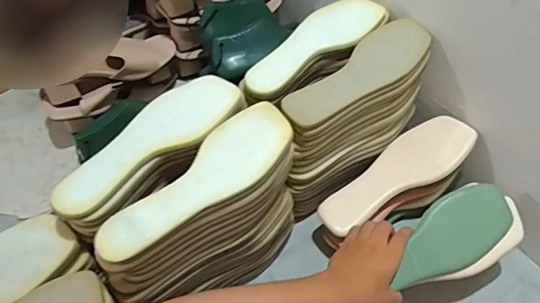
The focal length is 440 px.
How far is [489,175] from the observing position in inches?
25.36

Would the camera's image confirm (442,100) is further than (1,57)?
No

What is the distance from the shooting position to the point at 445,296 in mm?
623

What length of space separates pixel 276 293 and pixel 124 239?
16.5 centimetres

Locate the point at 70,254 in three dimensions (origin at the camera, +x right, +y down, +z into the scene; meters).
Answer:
(-0.216, 0.112, 0.473)

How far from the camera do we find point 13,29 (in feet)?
2.548

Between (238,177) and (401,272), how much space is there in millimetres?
248

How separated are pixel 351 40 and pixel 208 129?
10.00 inches

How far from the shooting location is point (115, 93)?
774 millimetres

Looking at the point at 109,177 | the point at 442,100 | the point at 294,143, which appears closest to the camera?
the point at 109,177

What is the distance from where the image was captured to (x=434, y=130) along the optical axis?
64.6 centimetres

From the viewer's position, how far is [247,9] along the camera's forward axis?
766 mm

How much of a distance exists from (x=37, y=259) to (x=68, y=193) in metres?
0.083

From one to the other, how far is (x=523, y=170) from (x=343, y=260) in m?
0.280

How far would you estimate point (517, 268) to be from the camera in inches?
25.72

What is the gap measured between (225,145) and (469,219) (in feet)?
1.081

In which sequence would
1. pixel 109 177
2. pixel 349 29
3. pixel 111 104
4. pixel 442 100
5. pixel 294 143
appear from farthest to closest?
pixel 111 104, pixel 442 100, pixel 349 29, pixel 294 143, pixel 109 177

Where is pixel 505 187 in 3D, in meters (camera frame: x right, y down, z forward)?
(0.332, 0.051, 0.615)

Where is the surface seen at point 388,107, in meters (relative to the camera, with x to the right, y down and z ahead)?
(0.164, -0.061, 0.605)

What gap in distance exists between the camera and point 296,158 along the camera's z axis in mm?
568

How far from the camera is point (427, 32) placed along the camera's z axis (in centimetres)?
59.6

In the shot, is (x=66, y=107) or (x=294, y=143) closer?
(x=294, y=143)

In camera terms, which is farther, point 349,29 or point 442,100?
point 442,100
